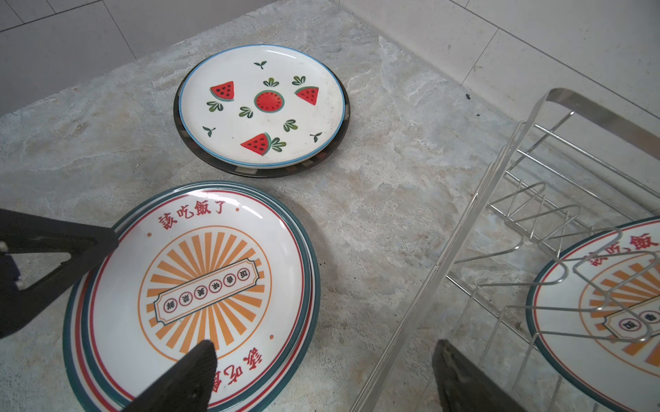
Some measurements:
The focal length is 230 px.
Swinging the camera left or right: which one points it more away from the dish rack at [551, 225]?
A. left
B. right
A
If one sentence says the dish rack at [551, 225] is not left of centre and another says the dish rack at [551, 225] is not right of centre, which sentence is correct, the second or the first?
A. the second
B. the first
B
